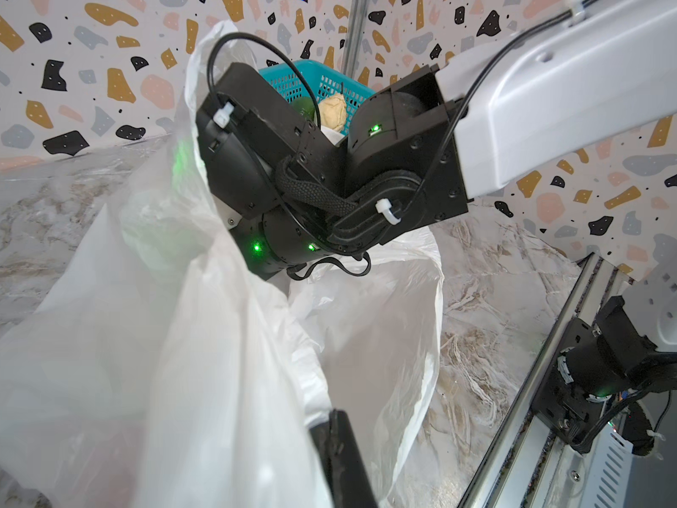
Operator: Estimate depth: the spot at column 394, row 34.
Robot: approximately 71.9 cm
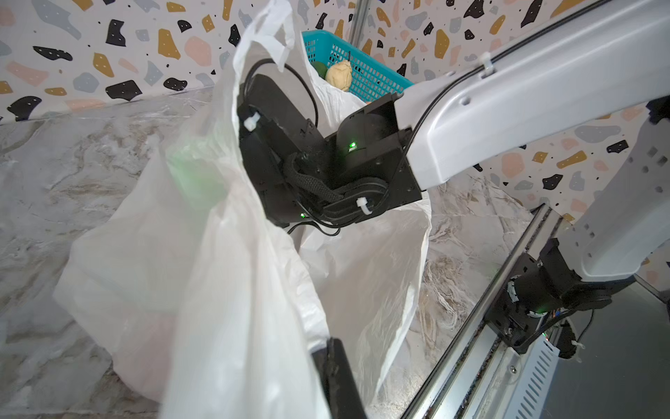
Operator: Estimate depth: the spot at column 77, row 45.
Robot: approximately 41.4 cm
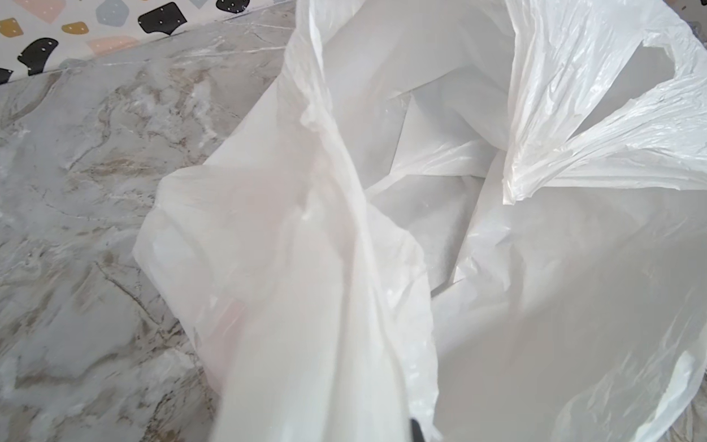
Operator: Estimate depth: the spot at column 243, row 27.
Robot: approximately 56.8 cm
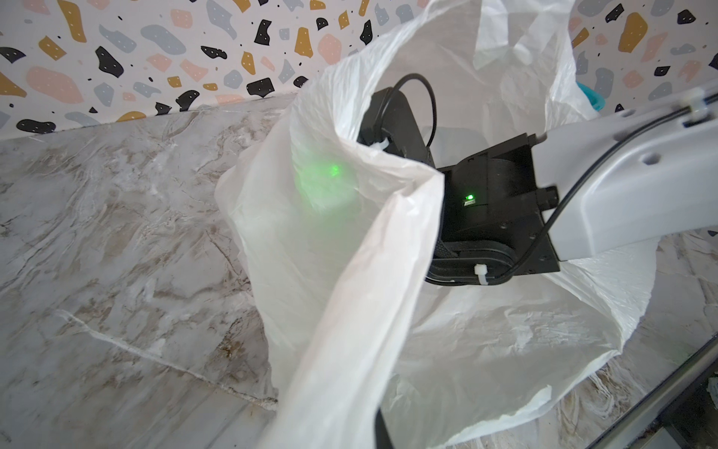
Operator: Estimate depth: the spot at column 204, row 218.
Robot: approximately 38.1 cm
